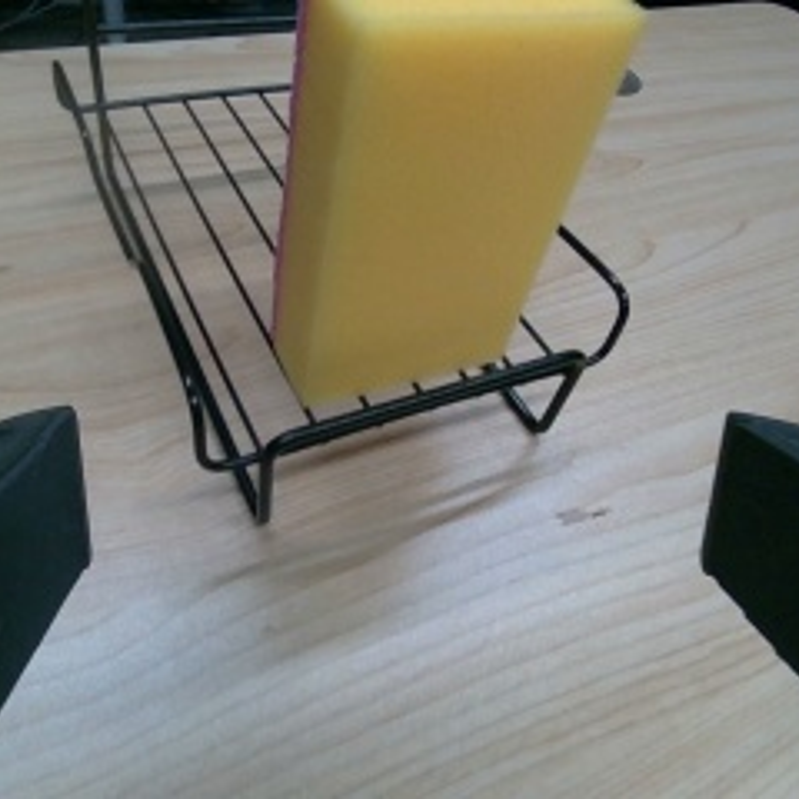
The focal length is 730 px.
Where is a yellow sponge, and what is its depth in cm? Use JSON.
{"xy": [454, 91], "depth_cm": 14.8}
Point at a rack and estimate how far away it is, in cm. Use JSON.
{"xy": [184, 151], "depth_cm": 34.8}
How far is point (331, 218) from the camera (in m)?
0.164
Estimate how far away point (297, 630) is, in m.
0.204
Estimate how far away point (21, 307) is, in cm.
27.0
